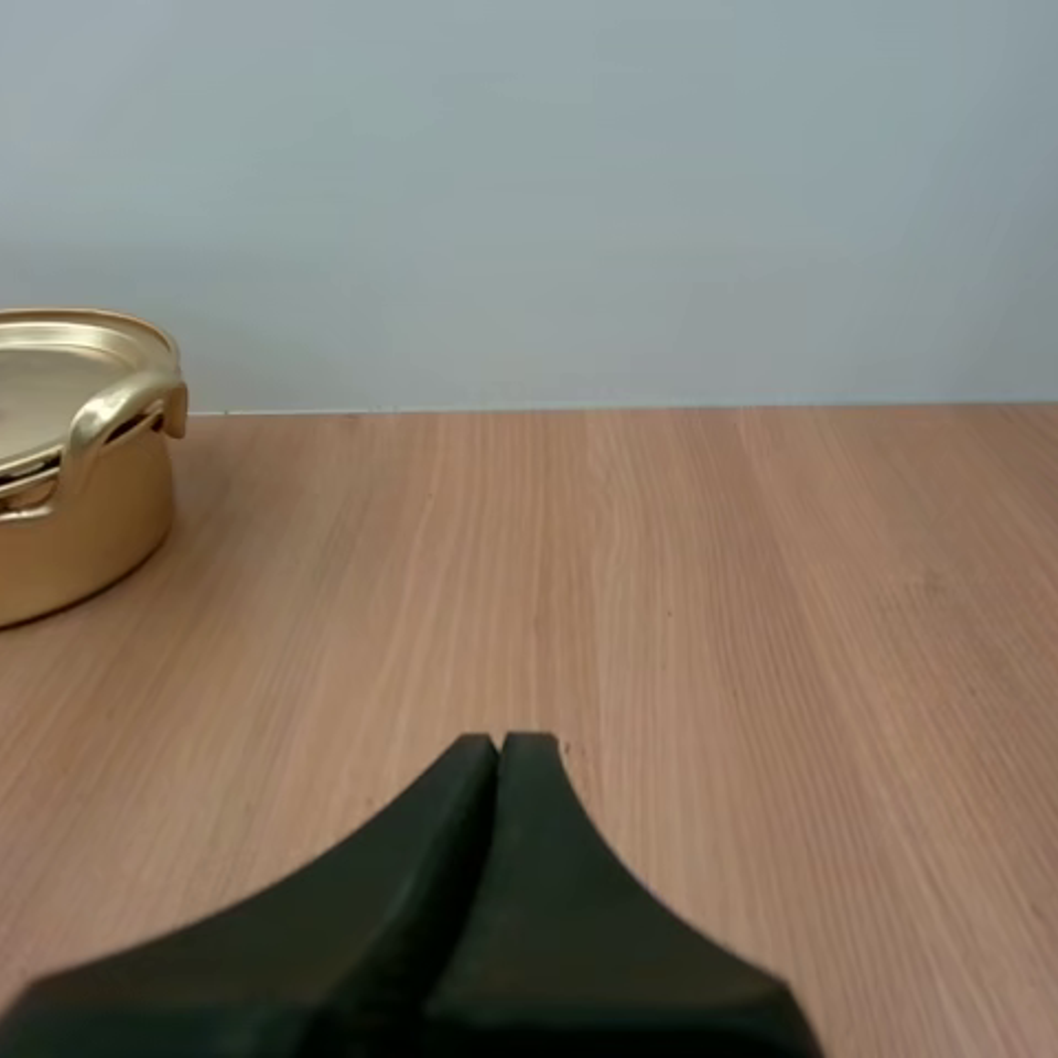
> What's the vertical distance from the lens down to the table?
The camera is at 0.220 m.
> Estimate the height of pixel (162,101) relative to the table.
It's 0.161 m up.
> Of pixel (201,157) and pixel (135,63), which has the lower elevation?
Pixel (201,157) is lower.
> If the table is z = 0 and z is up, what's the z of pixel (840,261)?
Its height is 0.082 m.
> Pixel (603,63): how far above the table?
Its height is 0.175 m.
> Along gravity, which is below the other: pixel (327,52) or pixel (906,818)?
It's pixel (906,818).
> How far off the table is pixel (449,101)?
Its height is 0.159 m.
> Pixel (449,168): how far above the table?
It's 0.130 m up.
